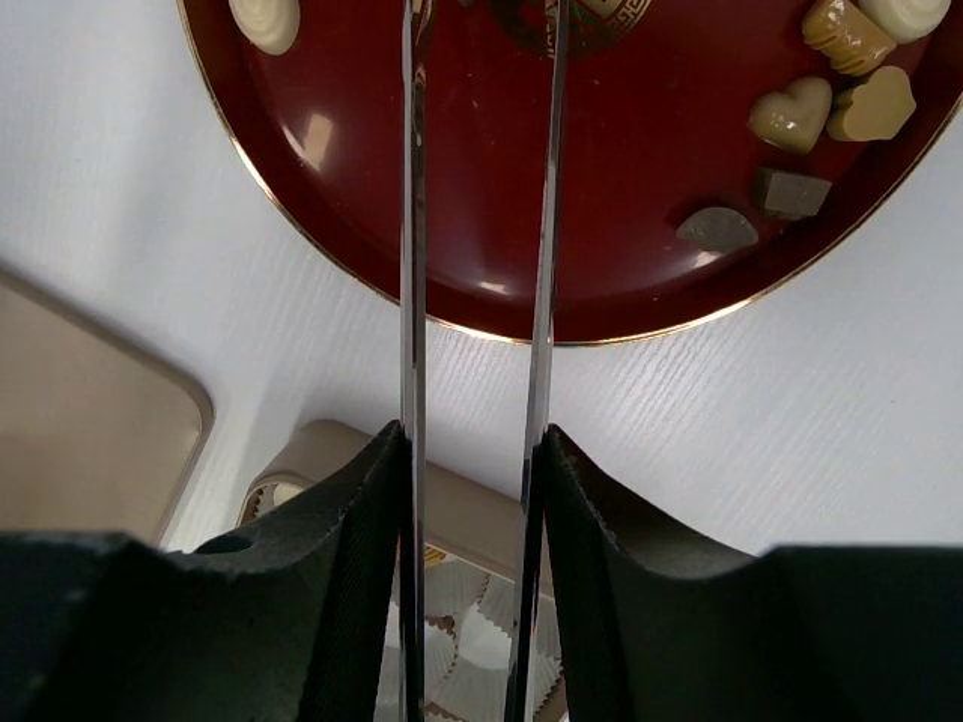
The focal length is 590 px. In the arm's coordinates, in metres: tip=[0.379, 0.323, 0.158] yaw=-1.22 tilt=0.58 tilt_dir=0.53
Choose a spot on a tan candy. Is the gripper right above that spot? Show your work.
Tan candy: at (870, 112)
Where the gripper would land: (508, 322)
Offset right in the image: about 0.133 m
Offset up in the image: about 0.087 m
Image right, in the arm's axes = (cos(yaw), sin(yaw)) = (cos(-1.22), sin(-1.22)) = (0.344, -0.939)
Image up, in the arm's axes = (-sin(yaw), cos(yaw)) = (0.939, 0.344)
Move = offset right * image right + offset up * image up = 0.133 * (0.344, -0.939) + 0.087 * (0.939, 0.344) = (0.127, -0.095) m
Goal = tip + move = (0.379, 0.323) + (0.127, -0.095) = (0.506, 0.228) m
Length of the move = sqrt(0.127^2 + (-0.095)^2) = 0.159 m
Lined up (within 0.02 m)? 0.159 >= 0.02, so no
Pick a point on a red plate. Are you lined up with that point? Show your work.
Red plate: at (659, 143)
Where the gripper would land: (508, 322)
Offset right in the image: about 0.060 m
Offset up in the image: about 0.075 m
Image right, in the arm's axes = (cos(yaw), sin(yaw)) = (cos(-1.22), sin(-1.22)) = (0.344, -0.939)
Image up, in the arm's axes = (-sin(yaw), cos(yaw)) = (0.939, 0.344)
Move = offset right * image right + offset up * image up = 0.060 * (0.344, -0.939) + 0.075 * (0.939, 0.344) = (0.091, -0.031) m
Goal = tip + move = (0.379, 0.323) + (0.091, -0.031) = (0.470, 0.292) m
Length of the move = sqrt(0.091^2 + (-0.031)^2) = 0.096 m
Lined up (within 0.02 m)? 0.096 >= 0.02, so no
